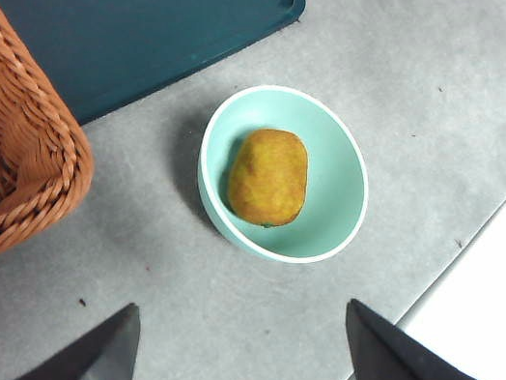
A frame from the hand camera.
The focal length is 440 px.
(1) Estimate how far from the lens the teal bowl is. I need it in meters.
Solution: 0.313 meters.
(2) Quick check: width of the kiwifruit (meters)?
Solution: 0.054 meters.
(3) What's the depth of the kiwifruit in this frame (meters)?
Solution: 0.286 meters.
